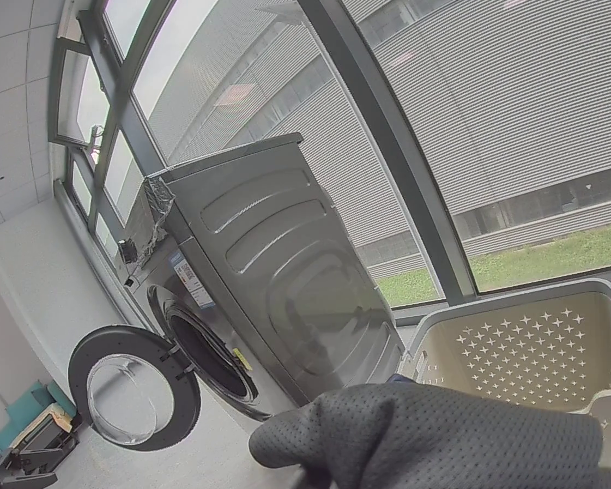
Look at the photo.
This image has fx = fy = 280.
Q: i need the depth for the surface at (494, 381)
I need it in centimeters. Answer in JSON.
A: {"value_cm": 49.6}
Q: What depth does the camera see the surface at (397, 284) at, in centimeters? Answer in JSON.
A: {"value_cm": 119.5}
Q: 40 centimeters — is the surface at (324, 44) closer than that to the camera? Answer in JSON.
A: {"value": false}
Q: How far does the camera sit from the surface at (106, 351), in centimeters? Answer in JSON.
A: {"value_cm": 75.5}
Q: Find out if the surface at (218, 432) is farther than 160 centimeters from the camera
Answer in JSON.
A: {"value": false}
